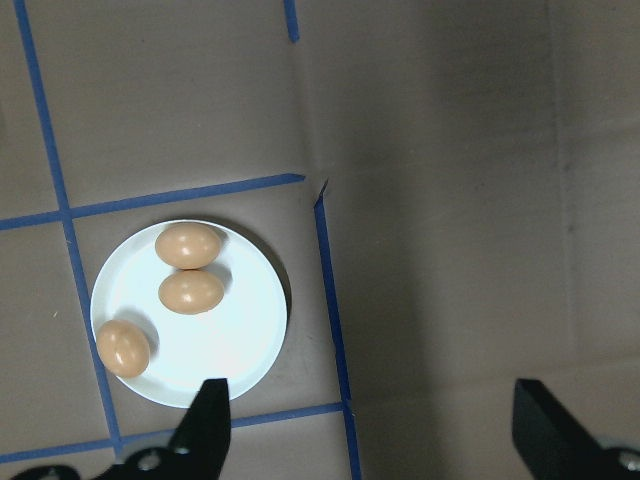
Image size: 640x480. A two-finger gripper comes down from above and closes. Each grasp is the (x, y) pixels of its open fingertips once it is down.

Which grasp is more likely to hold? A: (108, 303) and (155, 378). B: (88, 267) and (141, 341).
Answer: A

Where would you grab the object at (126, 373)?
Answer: [[87, 353], [172, 328]]

